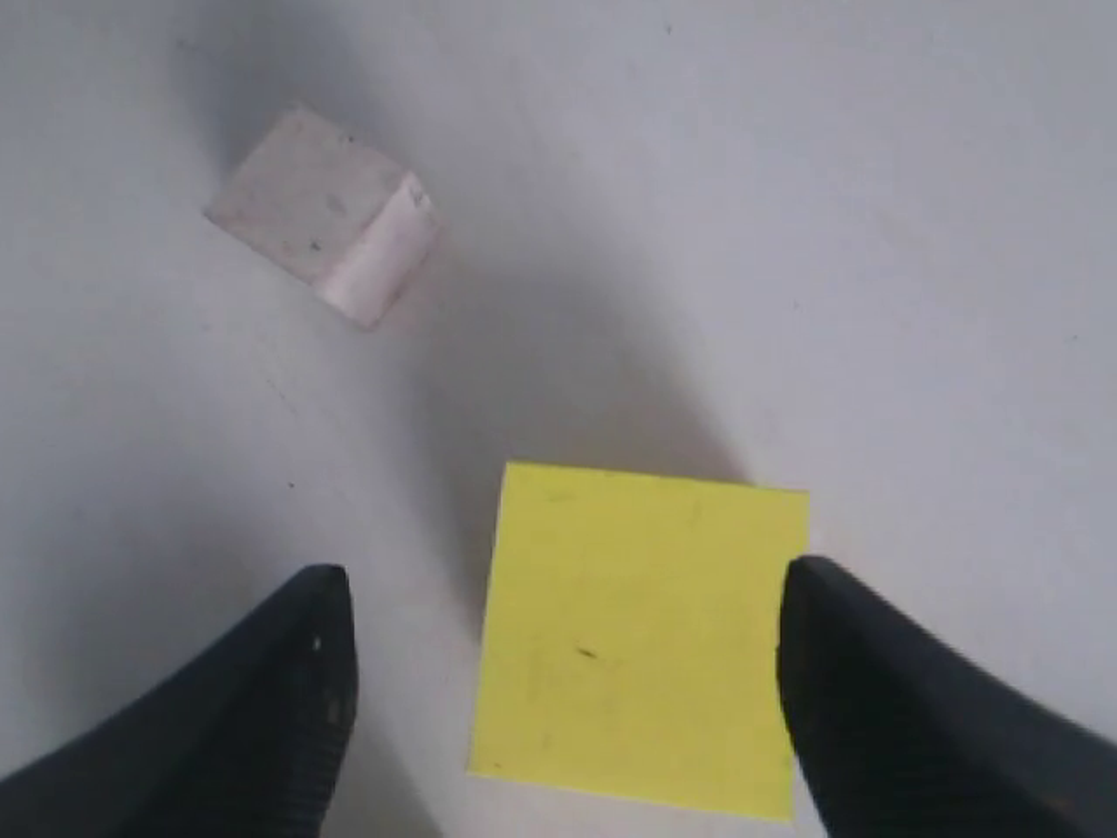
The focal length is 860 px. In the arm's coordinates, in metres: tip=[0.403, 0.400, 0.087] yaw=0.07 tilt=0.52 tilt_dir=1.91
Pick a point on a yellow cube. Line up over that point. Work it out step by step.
Yellow cube: pixel (639, 636)
Going straight down, the gripper lands at: (596, 592)
Offset right in the image ≈ 0.008 m
Offset up in the image ≈ -0.008 m
Image right, in the arm's axes = (cos(yaw), sin(yaw)) = (cos(0.07), sin(0.07)) = (0.998, 0.070)
Image up, in the arm's axes = (-sin(yaw), cos(yaw)) = (-0.070, 0.998)
Move = offset right · image right + offset up · image up = 0.008 · (0.998, 0.070) + (-0.008) · (-0.070, 0.998) = (0.009, -0.007) m
Target = tip + move = (0.403, 0.400) + (0.009, -0.007) = (0.412, 0.393) m
Distance to move = √(0.009² + (-0.007)²) = 0.011 m
Lined up already (within 0.02 m)? 0.011 < 0.02, so yes
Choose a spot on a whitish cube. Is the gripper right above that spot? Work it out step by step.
Whitish cube: pixel (323, 212)
Going straight down, the gripper lands at: (596, 592)
Offset right in the image ≈ -0.074 m
Offset up in the image ≈ 0.091 m
Image right, in the arm's axes = (cos(yaw), sin(yaw)) = (cos(0.07), sin(0.07)) = (0.998, 0.070)
Image up, in the arm's axes = (-sin(yaw), cos(yaw)) = (-0.070, 0.998)
Move = offset right · image right + offset up · image up = -0.074 · (0.998, 0.070) + 0.091 · (-0.070, 0.998) = (-0.080, 0.086) m
Target = tip + move = (0.403, 0.400) + (-0.080, 0.086) = (0.323, 0.486) m
Distance to move = √((-0.080)² + 0.086²) = 0.117 m
Lined up (within 0.02 m)? 0.117 ≥ 0.02, so no
